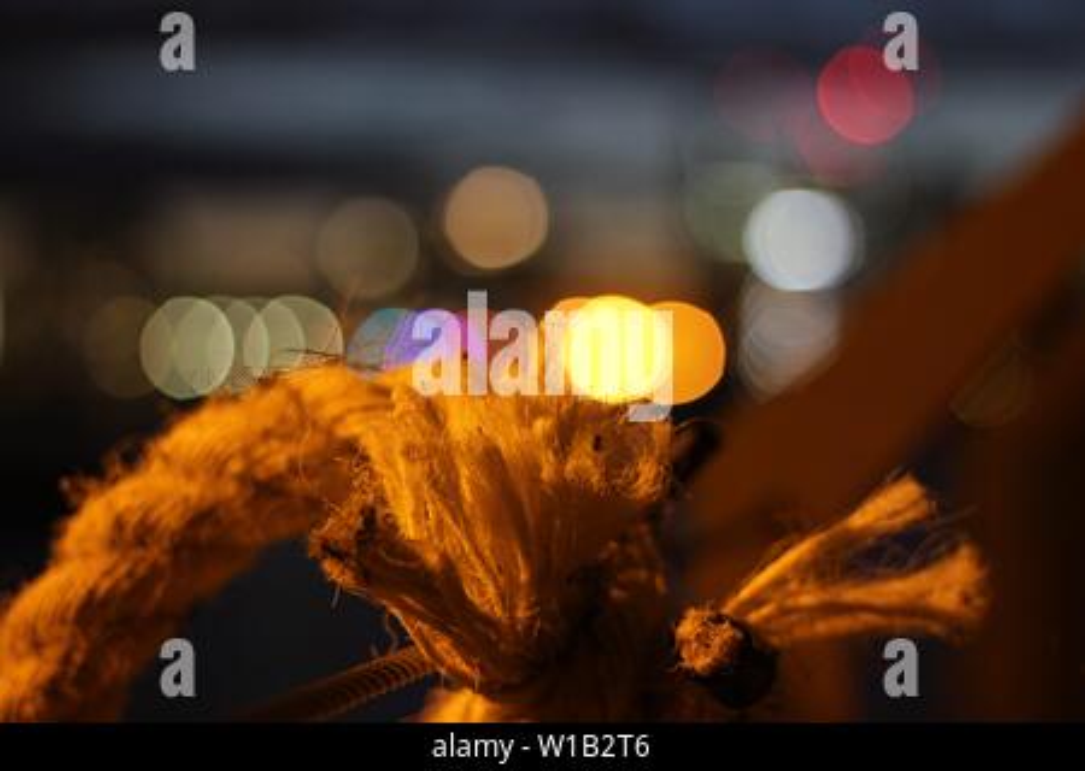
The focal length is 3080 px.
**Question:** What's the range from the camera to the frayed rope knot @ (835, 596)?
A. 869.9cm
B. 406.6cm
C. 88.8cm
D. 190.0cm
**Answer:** C

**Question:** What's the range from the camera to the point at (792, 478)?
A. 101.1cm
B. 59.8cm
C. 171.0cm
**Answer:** A

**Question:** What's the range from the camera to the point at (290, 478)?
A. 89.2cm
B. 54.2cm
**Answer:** A

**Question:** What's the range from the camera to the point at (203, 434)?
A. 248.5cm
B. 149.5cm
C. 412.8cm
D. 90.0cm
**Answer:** D

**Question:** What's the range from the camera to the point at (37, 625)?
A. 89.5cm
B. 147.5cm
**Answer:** A

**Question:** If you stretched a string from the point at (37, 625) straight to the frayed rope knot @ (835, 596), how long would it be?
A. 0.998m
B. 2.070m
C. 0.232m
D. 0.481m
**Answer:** C

